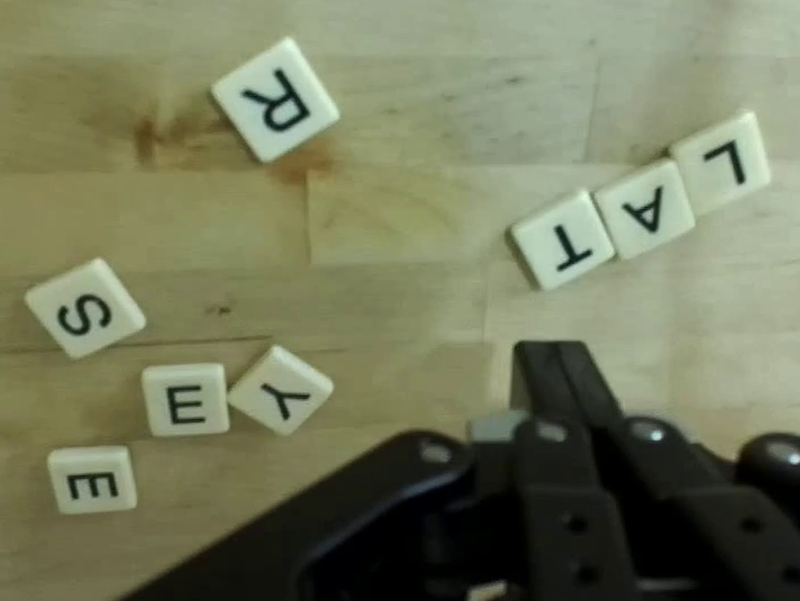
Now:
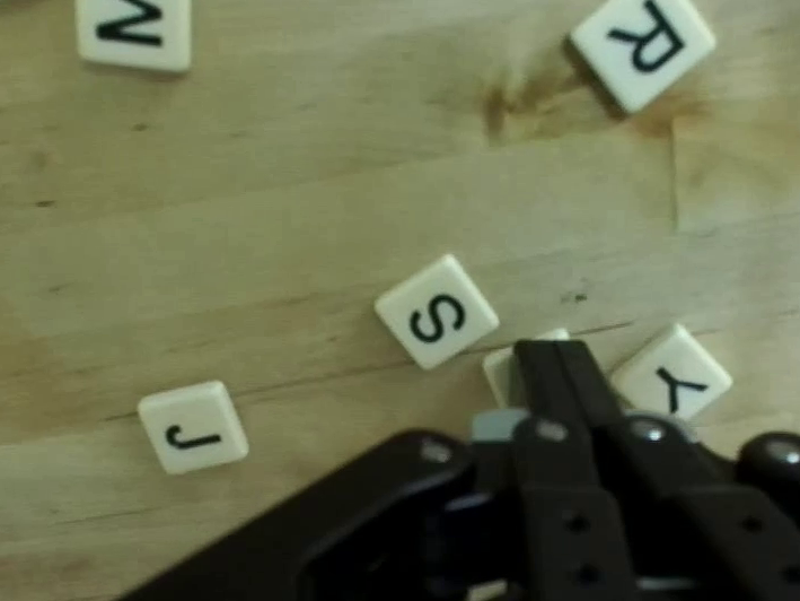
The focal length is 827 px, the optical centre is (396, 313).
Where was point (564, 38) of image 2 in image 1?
[207, 89]
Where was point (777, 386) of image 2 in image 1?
[394, 402]
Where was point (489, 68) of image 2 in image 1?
[140, 101]
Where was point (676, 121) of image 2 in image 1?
[309, 173]
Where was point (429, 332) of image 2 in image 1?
[76, 326]
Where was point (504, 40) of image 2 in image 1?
[155, 79]
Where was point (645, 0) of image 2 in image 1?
[276, 70]
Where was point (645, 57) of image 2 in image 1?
[276, 117]
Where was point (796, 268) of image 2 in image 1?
[410, 308]
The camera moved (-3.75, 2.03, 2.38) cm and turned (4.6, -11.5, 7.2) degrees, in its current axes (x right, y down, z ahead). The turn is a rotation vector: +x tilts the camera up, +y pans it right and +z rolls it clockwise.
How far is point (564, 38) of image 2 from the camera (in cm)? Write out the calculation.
Same point in image 1: (207, 89)
Lens distortion: small
Corrected for the turn = (207, 89) rotated by (-4.6, 11.5, -7.2) degrees = (356, 178)
Disparity in x = 356 - 564 = -208 px
Pixels from centre = 356 - 396 = -40 px
Depth = (focal length * move right - pixels from centre * move ahead) / disparity = (827 * (-3.75) - (-40) * 2.38) / (-208) = (-3101.25 - (-95.2)) / (-208) = -3006.05 / (-208) = 14.5 cm
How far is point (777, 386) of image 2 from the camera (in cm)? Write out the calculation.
Same point in image 1: (394, 402)
Lens distortion: small
Corrected for the turn = (394, 402) rotated by (-4.6, 11.5, -7.2) degrees = (579, 461)
Disparity in x = 579 - 777 = -198 px
Pixels from centre = 579 - 396 = 183 px
Depth = (focal length * move right - pixels from centre * move ahead) / disparity = (827 * (-3.75) - 183 * 2.38) / (-198) = (-3101.25 - 435.54) / (-198) = -3536.79 / (-198) = 17.9 cm
